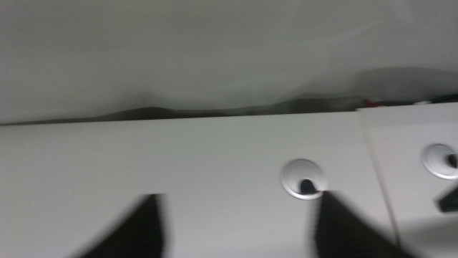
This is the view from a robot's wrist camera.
Give your best guess for how wide the round grey grommet at pixel (303, 179) is. Give it in m.
0.055 m
How far does the round grey grommet at pixel (303, 179) lie from the point of view of this shot? Give it in m.
0.414 m
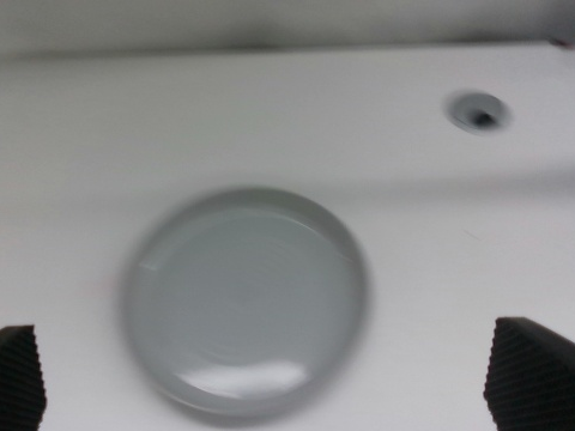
How far does the round grey grommet lie from the point of view of this shot? Give it in m.
0.511 m
